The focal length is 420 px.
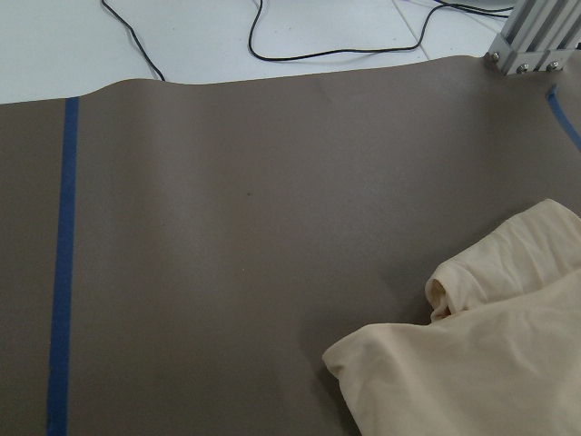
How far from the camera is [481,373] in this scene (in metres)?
0.239

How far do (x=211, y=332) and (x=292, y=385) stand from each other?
0.178ft

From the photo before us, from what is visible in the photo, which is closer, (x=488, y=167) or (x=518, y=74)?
(x=488, y=167)

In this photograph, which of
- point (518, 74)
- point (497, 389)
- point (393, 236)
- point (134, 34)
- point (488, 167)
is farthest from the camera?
point (134, 34)

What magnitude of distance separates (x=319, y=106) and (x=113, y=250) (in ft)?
0.636

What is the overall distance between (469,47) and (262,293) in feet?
1.703

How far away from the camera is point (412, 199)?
30.5 centimetres

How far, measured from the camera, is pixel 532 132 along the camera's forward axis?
13.84 inches

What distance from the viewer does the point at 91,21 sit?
553mm

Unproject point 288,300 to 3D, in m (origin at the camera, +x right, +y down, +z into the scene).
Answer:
(-0.002, 0.048, 0.257)

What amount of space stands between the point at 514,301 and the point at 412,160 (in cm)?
12.5

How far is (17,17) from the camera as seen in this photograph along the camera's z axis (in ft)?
1.789

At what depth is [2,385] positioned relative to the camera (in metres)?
0.219

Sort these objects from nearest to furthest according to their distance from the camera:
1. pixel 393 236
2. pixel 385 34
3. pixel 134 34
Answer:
1. pixel 393 236
2. pixel 134 34
3. pixel 385 34

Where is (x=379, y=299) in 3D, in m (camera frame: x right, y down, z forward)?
(0.055, 0.049, 0.262)

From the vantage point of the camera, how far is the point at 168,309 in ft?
0.813

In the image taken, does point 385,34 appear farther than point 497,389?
Yes

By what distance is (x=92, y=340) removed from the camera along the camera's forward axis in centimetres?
23.5

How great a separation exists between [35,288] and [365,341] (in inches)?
7.66

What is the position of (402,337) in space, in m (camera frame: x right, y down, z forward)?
(0.065, 0.068, 0.244)

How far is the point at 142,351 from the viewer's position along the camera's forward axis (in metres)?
0.234

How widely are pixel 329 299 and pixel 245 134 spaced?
0.474ft

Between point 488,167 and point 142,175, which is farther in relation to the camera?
point 488,167
